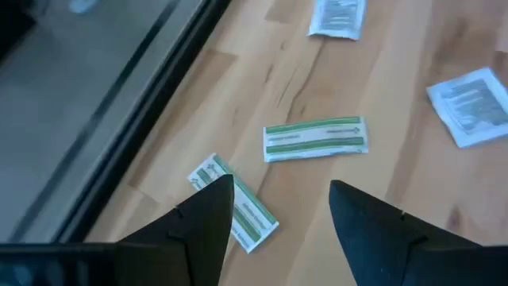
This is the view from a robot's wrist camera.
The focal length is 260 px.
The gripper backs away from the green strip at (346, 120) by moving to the left.
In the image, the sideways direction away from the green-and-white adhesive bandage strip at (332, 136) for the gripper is left.
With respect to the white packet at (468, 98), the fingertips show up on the left side of the frame.
